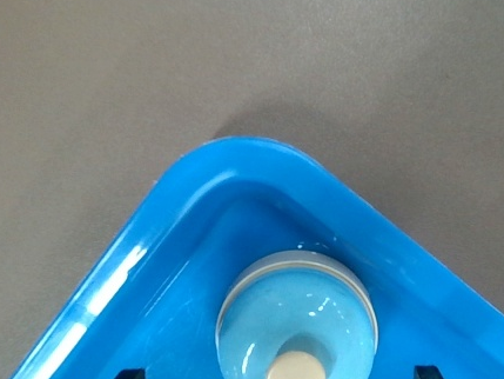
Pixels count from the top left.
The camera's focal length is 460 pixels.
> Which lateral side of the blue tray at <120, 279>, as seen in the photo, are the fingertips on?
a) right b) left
a
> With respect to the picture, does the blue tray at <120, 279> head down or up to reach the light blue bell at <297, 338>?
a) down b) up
a
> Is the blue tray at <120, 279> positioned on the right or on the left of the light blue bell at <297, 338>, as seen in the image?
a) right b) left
b
